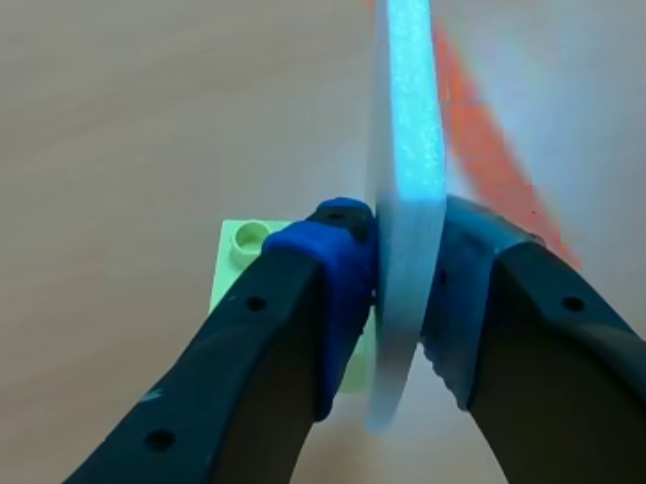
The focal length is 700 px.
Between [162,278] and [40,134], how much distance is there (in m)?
0.079

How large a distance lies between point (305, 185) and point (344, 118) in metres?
0.032

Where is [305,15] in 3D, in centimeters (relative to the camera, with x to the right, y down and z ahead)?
(-0.7, -9.1, 27.7)

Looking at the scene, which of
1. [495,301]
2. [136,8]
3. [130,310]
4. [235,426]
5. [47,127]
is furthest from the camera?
[136,8]

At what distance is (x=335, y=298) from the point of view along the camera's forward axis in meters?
0.105

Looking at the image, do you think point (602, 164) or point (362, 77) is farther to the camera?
point (362, 77)

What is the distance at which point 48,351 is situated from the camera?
0.216 m

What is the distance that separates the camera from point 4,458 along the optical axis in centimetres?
20.1

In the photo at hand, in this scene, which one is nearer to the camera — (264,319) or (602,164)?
(264,319)

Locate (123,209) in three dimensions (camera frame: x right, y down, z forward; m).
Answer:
(-0.067, -0.011, 0.238)

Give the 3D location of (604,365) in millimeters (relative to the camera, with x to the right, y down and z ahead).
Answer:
(31, 13, 76)

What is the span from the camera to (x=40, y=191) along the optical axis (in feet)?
0.799

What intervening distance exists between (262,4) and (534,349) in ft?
0.749

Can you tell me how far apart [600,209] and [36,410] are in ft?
0.611

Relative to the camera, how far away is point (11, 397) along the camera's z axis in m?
0.209

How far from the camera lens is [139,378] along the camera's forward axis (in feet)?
0.689

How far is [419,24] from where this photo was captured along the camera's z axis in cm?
9.2

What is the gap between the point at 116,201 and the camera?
0.240 metres

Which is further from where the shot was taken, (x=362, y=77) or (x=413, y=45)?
(x=362, y=77)

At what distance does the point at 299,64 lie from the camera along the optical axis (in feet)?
0.869

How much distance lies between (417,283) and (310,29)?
0.660 feet

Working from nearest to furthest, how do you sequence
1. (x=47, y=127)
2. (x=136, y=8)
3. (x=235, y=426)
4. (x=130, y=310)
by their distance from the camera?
(x=235, y=426) < (x=130, y=310) < (x=47, y=127) < (x=136, y=8)

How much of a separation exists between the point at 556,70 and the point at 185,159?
14.1cm
